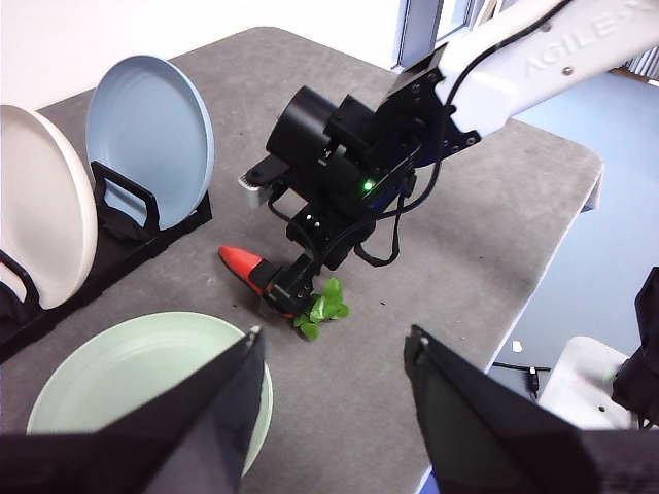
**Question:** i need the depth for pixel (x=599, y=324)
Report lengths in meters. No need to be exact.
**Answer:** Roughly 1.39m

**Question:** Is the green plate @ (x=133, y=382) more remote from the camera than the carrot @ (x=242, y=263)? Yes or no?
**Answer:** No

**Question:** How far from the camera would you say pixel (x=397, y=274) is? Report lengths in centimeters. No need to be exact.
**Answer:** Roughly 55cm

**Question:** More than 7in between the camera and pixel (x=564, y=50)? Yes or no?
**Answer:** Yes

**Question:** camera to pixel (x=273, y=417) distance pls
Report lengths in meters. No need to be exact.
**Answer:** Roughly 0.42m

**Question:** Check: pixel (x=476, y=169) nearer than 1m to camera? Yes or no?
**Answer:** Yes

